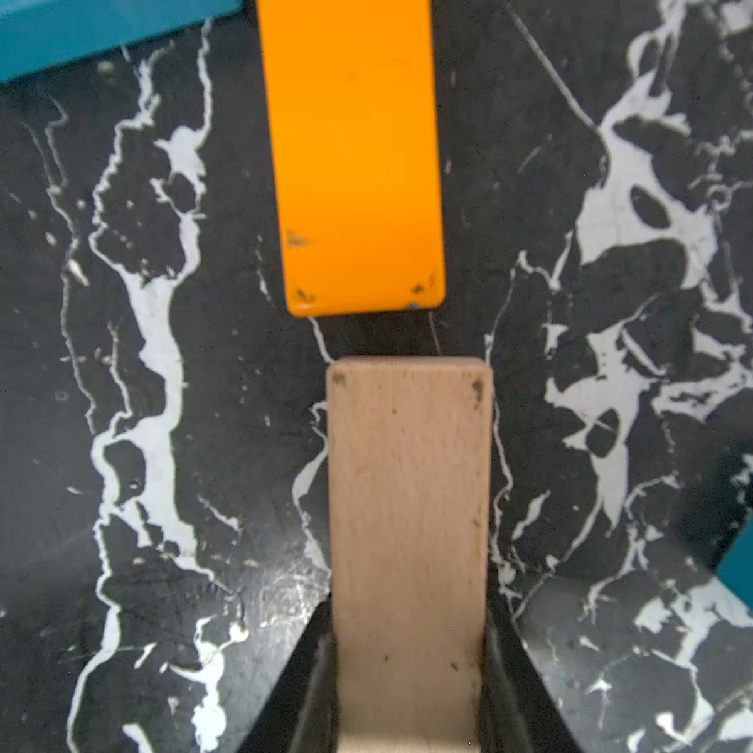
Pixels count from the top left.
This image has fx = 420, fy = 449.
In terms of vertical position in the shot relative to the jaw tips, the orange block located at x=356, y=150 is further up.
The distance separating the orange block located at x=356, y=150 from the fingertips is 90 mm.
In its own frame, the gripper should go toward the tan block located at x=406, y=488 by 2 mm left and 42 mm up.
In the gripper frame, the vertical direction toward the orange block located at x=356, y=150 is up.
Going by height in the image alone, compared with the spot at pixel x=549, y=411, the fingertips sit lower.
